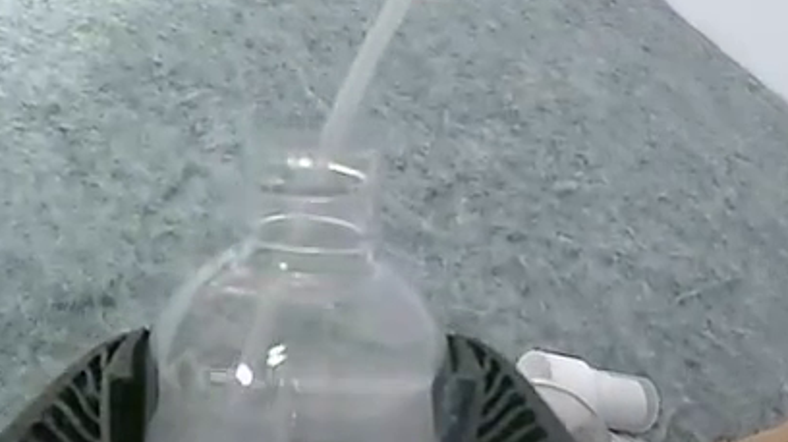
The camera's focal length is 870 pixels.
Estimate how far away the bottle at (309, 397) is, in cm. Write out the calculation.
Real size: about 3.9 cm
Opposite edges: (159, 386), (432, 407)
Size in pixels = sqrt((432 - 159)^2 + (407 - 386)^2) = 274 px
Distance = focal length * real size / size in pixels = 870 * 3.9 / 274 = 12.4 cm
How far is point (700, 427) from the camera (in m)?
0.293
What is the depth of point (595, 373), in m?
0.273
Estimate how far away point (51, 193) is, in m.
0.284
